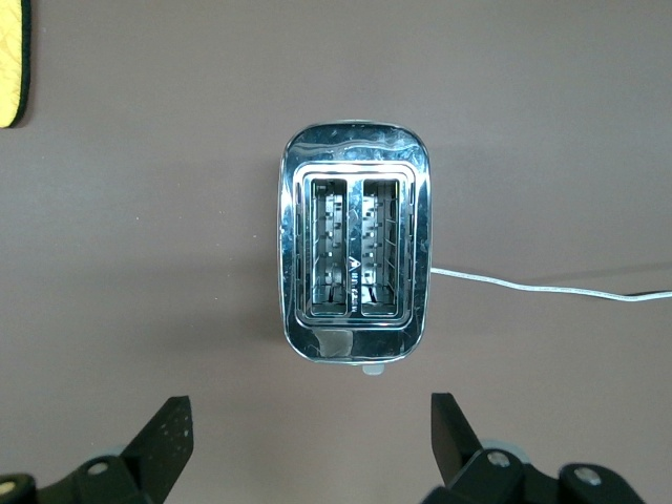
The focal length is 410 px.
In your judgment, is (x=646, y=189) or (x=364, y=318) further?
(x=646, y=189)

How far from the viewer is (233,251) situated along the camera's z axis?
59.2cm

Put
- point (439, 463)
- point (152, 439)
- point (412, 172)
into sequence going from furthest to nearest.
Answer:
point (412, 172)
point (439, 463)
point (152, 439)

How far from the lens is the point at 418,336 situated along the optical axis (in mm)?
424

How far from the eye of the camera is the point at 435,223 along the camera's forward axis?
58.1 cm

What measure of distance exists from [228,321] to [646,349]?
2.041 ft

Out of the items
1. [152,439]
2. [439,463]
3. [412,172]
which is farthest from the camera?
[412,172]

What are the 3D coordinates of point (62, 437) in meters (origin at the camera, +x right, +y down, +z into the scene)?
(-0.432, 0.287, 0.629)

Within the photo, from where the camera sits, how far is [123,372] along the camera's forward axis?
24.22 inches

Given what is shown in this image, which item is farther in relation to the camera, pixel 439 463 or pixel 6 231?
pixel 6 231

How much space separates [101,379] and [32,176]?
1.038 ft

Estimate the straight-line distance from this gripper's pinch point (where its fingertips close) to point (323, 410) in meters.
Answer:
0.49

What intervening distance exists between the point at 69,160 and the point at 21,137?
2.96 inches

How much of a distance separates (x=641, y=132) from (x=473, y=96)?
241mm

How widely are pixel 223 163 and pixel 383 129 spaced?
277mm

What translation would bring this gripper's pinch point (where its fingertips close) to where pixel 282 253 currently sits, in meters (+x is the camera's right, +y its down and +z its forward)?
(-0.045, -0.060, 0.246)

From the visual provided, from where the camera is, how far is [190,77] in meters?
0.56

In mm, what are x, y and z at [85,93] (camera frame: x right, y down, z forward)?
(-358, -226, 569)

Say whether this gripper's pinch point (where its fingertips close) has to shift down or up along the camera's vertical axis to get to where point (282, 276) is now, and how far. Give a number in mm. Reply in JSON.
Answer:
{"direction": "up", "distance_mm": 36}

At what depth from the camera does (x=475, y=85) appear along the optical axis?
1.835ft

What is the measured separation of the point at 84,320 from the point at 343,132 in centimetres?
49.2

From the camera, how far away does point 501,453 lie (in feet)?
0.35

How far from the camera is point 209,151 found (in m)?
0.58

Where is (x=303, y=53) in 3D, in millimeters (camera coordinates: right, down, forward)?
(-48, -277, 559)

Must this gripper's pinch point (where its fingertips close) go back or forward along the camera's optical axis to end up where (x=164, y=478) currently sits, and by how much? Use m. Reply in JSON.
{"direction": "back", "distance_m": 0.034}

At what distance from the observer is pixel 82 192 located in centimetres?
58.4

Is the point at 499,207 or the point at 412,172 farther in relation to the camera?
the point at 499,207
